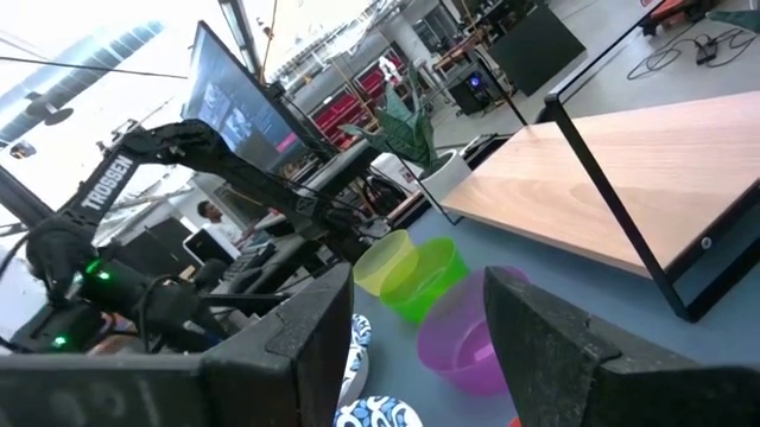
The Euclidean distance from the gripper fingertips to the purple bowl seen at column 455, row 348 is 29.2 centimetres.
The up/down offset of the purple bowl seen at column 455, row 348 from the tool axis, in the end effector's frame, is 19.5 centimetres down.
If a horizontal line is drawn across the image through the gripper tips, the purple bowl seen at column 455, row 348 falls below it.
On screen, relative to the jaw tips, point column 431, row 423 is lower.
